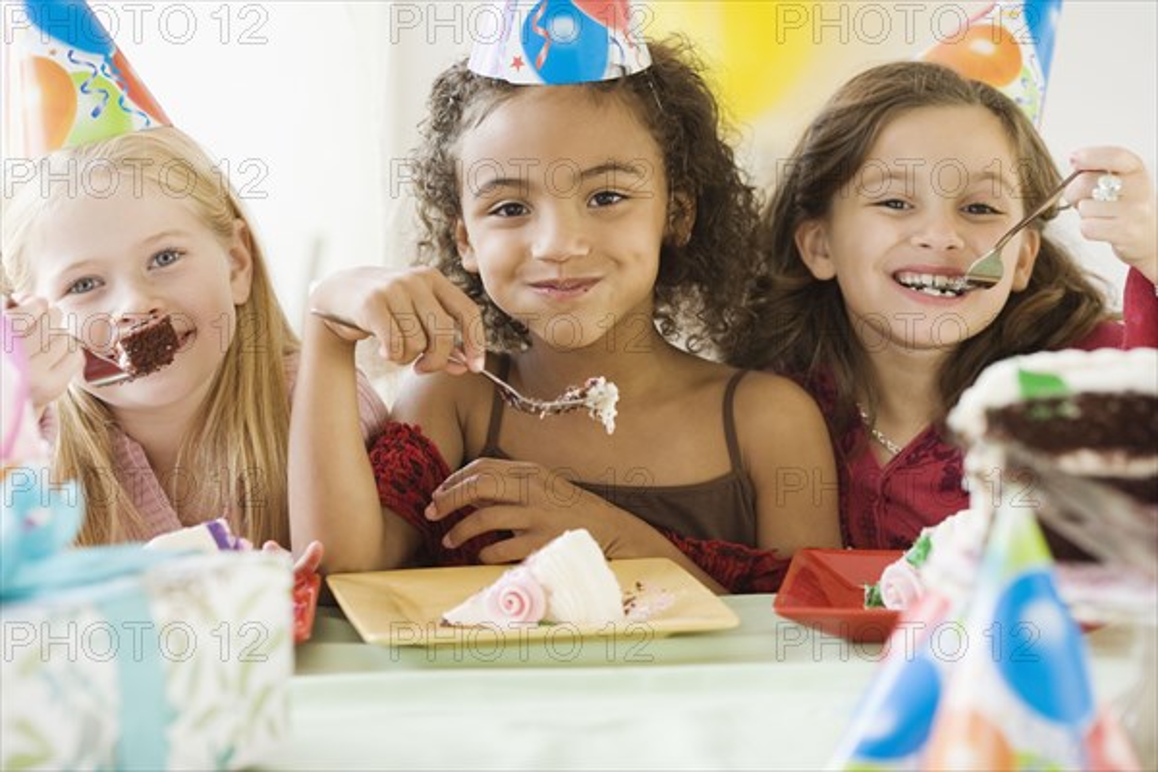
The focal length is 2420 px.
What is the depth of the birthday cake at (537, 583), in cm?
120.1
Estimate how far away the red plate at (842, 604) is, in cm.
126.5
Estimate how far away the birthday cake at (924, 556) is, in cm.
117.4
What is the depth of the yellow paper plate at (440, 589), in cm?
123.0
